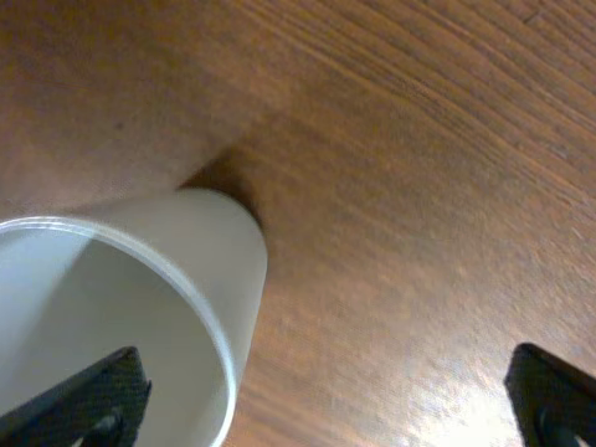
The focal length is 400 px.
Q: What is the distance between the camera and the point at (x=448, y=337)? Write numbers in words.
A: Seven inches.
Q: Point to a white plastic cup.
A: (x=183, y=273)
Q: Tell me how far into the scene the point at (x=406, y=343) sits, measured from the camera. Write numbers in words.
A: Seven inches.
